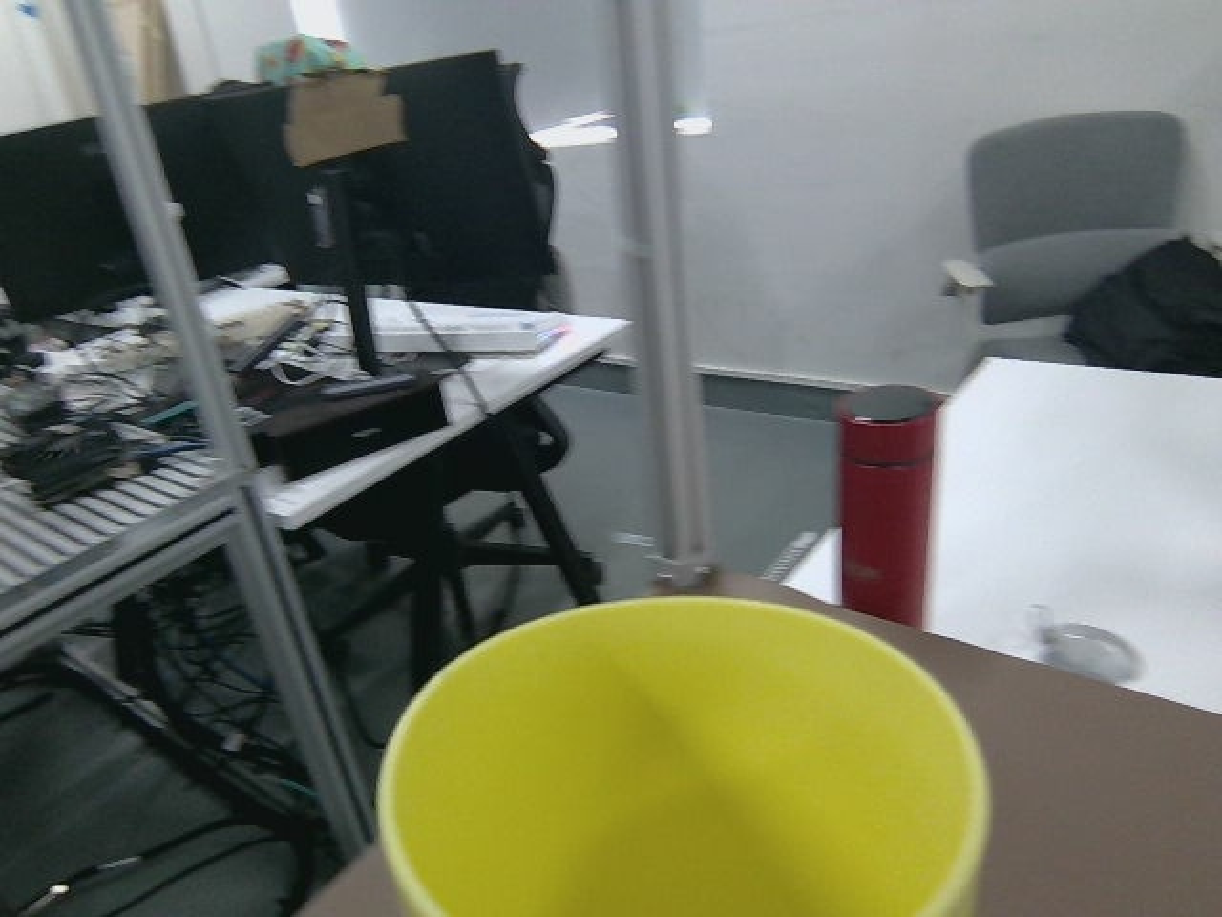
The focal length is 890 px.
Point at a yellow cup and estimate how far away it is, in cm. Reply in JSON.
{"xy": [646, 755], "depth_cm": 15.7}
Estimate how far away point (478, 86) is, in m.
1.17
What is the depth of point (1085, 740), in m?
0.45
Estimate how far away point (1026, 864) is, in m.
0.39
